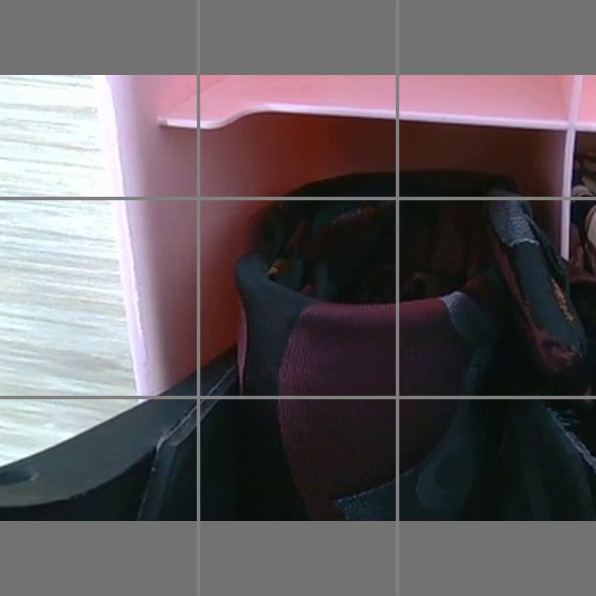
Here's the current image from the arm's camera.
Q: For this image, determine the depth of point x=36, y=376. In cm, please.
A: About 24.8 cm.
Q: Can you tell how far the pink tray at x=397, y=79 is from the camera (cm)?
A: About 11.4 cm.
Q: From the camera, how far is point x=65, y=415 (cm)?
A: About 25.5 cm.
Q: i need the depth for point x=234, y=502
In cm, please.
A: About 12.4 cm.
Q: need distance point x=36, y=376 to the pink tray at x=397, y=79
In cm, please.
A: About 18.0 cm.
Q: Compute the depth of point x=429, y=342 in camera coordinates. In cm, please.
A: About 9.8 cm.
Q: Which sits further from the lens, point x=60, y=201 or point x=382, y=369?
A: Point x=60, y=201.
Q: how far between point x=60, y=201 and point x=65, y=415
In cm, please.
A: About 8.2 cm.
